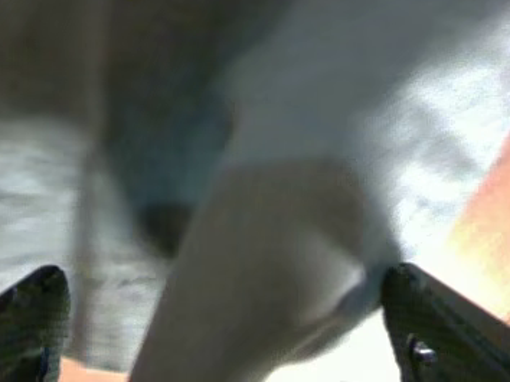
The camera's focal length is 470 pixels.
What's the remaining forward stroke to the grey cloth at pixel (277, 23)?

Approximately 3.2 inches.

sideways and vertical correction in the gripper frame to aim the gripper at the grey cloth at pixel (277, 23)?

You'd move 0.7 inches right and 1.3 inches up.

